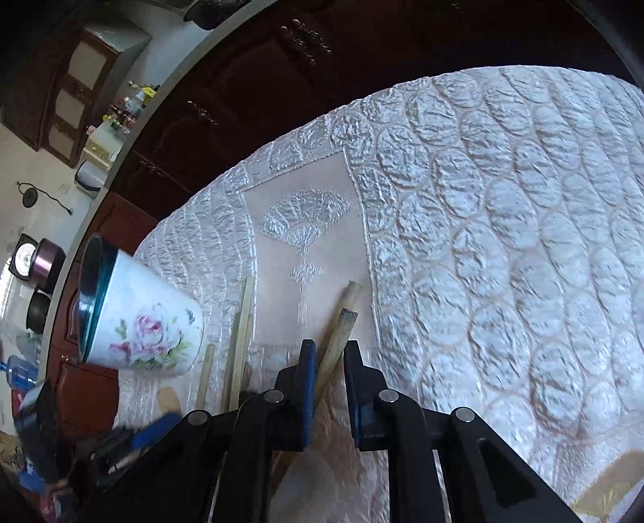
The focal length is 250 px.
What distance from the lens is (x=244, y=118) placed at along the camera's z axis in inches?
25.50

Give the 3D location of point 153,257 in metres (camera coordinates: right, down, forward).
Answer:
(-0.235, -0.040, 0.282)

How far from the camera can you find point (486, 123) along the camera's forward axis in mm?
97

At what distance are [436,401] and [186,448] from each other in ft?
0.34

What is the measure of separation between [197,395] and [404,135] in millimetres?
257

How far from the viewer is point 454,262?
0.378 feet

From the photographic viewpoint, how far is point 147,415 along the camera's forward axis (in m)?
0.23

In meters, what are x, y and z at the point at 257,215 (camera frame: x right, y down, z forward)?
(-0.053, -0.056, 0.188)

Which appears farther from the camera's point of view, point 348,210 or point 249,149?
point 249,149

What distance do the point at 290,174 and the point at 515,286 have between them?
160mm

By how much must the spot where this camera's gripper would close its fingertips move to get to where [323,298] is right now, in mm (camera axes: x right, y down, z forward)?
(-2, -29, 23)

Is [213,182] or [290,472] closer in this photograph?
[290,472]

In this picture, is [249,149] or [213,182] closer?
[213,182]

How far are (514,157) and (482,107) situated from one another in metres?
0.04

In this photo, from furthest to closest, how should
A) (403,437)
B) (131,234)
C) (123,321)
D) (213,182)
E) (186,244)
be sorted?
(131,234), (186,244), (213,182), (123,321), (403,437)

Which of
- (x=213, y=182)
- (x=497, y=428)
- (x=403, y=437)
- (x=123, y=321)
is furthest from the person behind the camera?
(x=213, y=182)

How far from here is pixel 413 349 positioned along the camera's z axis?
11.5cm

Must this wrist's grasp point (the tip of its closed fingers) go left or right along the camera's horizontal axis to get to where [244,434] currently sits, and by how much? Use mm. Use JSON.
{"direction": "left", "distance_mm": 24}

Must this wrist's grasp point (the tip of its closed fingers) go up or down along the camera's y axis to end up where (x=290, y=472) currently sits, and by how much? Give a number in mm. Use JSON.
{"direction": "down", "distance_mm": 72}

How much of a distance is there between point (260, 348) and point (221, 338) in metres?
0.05

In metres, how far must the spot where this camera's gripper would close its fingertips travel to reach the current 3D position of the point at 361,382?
0.04

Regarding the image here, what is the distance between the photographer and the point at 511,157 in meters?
0.10

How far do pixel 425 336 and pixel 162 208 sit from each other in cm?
136.3

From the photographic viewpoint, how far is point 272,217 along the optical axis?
18.2 centimetres

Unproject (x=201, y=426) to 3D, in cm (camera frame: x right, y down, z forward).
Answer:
(-3.8, 4.3, 6.1)

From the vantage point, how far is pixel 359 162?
5.53 inches

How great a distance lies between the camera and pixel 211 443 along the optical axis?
0.06 meters
